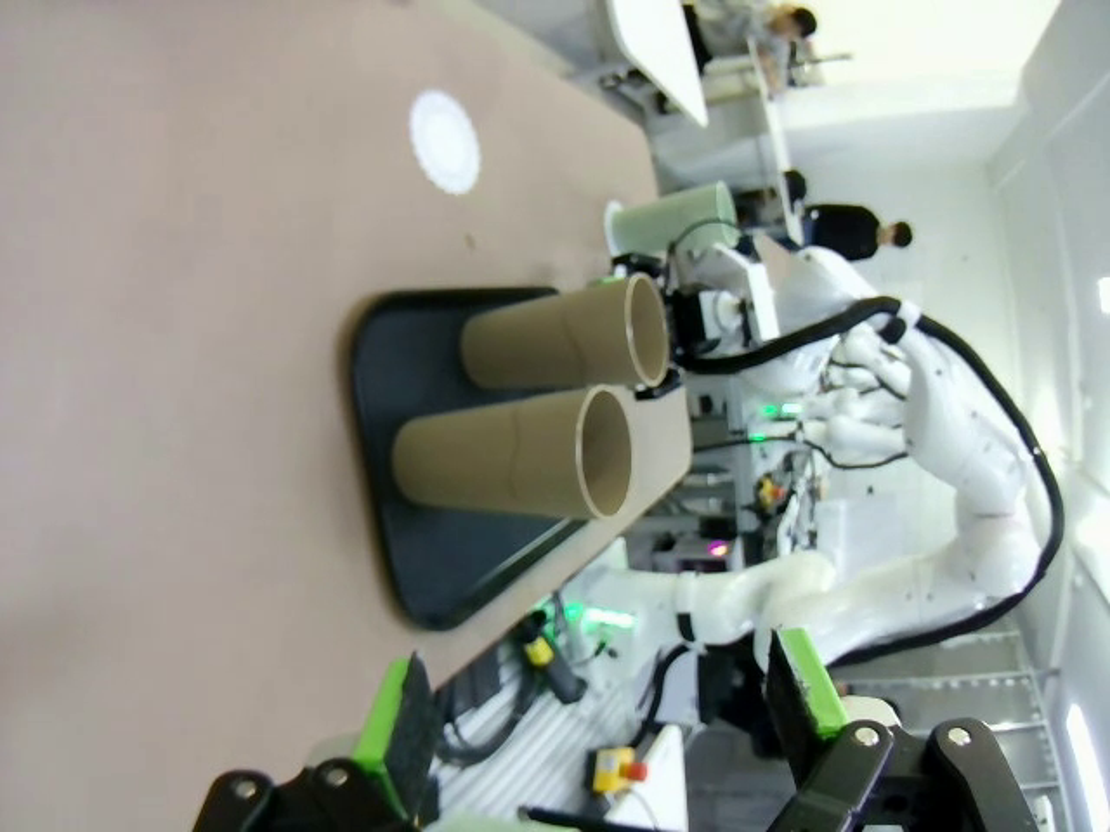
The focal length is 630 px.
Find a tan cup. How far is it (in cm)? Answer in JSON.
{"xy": [541, 455], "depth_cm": 37.3}
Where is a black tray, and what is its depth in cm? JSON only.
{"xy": [453, 559], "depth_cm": 50.5}
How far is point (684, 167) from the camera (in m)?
3.69
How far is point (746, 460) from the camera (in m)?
2.21
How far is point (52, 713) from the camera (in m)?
0.21
